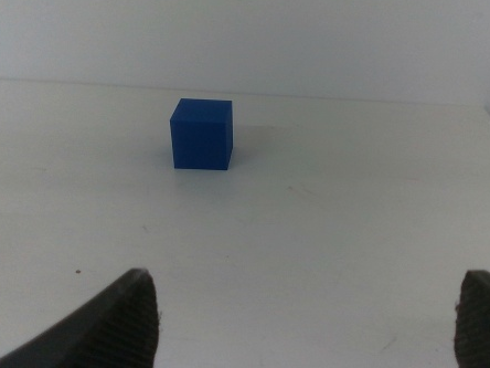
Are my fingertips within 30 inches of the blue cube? Yes.
